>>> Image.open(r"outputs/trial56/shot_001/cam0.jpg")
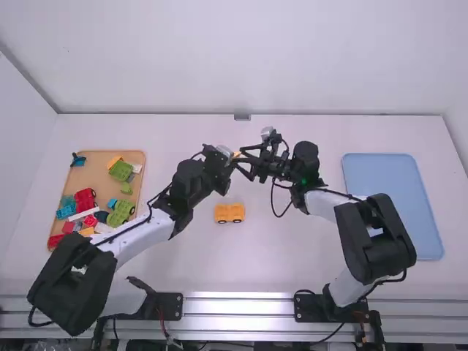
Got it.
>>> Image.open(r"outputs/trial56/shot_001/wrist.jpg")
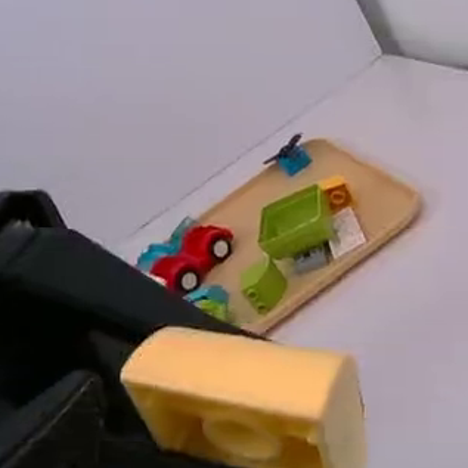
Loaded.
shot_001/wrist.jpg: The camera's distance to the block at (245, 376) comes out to 8.6 cm.
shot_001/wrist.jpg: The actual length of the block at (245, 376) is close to 4.1 cm.
